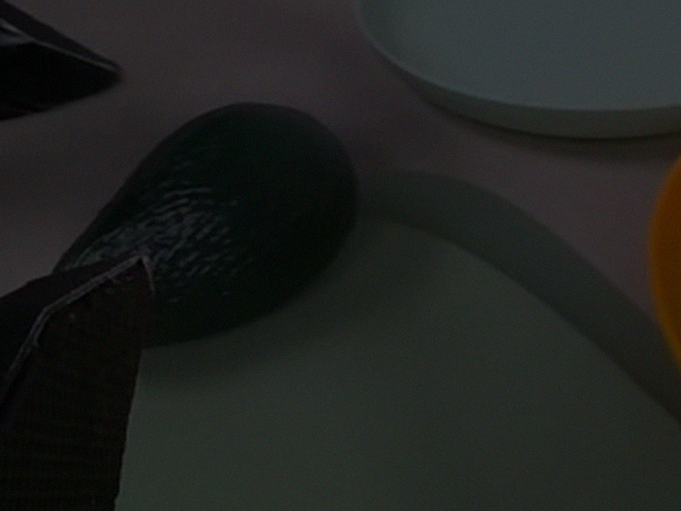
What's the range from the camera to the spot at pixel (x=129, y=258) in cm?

9.8 cm

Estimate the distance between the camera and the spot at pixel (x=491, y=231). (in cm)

27.5 cm

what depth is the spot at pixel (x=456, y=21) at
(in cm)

37.8 cm

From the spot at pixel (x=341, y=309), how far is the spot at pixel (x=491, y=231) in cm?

5.2 cm

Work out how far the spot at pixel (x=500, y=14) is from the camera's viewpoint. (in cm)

37.6 cm

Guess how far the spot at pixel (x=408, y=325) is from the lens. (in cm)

25.5 cm

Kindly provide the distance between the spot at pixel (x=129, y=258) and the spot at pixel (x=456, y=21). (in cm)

30.6 cm

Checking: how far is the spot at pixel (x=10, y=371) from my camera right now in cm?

7.0 cm

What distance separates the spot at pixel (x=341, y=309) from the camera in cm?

26.4 cm

